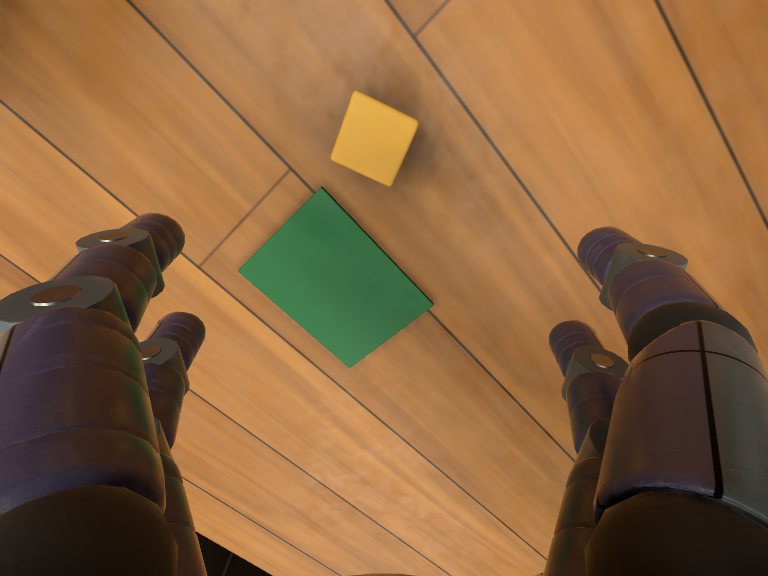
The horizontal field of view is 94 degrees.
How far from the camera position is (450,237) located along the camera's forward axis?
33.4 centimetres

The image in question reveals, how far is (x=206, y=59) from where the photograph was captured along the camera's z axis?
280mm

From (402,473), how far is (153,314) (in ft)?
1.176

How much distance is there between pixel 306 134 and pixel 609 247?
0.832 ft

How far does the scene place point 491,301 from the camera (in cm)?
36.1

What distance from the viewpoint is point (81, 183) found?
32.5 cm

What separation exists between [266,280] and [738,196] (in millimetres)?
429

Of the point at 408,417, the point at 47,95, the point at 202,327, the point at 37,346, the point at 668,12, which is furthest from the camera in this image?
the point at 408,417

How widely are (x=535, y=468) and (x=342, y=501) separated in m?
0.265

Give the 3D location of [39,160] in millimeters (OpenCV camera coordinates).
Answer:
(-305, -113, 318)

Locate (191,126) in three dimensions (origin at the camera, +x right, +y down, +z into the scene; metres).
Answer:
(-0.162, -0.136, 0.301)

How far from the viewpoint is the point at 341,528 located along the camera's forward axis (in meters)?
0.531

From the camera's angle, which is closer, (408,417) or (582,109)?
(582,109)

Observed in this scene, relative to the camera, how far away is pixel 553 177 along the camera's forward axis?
0.308 metres

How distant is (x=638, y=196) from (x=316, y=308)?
0.311 metres

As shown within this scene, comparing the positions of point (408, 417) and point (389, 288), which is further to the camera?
point (408, 417)

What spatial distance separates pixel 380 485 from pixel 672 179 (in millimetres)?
474

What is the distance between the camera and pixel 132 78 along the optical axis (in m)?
0.288

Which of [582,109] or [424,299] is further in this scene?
[424,299]

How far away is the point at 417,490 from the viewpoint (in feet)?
1.602

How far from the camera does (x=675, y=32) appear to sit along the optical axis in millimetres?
262

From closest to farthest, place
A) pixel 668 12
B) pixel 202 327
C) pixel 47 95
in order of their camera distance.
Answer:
pixel 202 327
pixel 668 12
pixel 47 95

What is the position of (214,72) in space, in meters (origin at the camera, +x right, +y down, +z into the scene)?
(-0.134, -0.170, 0.284)
